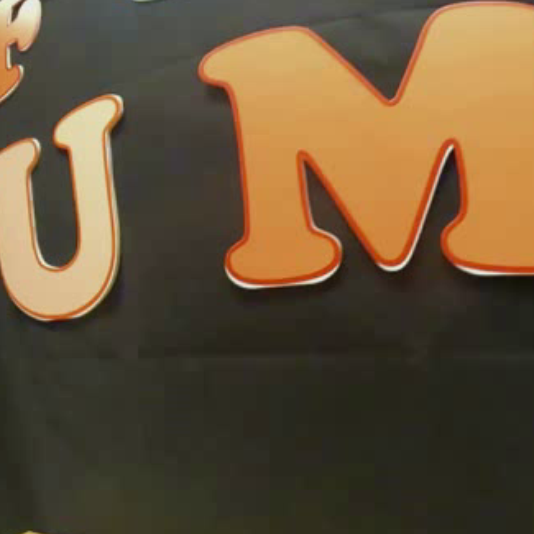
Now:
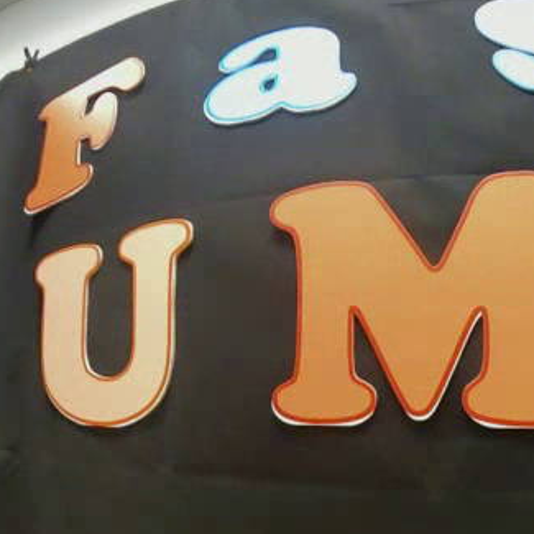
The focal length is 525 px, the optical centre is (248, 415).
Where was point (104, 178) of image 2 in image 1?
[34, 75]
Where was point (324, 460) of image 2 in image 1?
[295, 328]
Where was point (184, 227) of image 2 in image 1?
[113, 101]
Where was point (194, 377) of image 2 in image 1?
[144, 251]
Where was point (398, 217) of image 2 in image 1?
[342, 56]
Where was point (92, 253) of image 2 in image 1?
[30, 147]
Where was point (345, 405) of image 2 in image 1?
[306, 260]
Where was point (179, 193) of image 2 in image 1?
[109, 72]
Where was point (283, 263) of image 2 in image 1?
[220, 119]
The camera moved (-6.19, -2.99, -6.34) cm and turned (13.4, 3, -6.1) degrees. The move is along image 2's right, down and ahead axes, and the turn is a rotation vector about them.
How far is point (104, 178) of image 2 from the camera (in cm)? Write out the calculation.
Match in image 1: (34, 75)
Lens distortion: too large to triangulate
Depth ~ 75.0 cm
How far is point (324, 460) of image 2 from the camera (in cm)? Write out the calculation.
Match in image 1: (295, 328)
Lens distortion: too large to triangulate
Depth ~ 56.5 cm
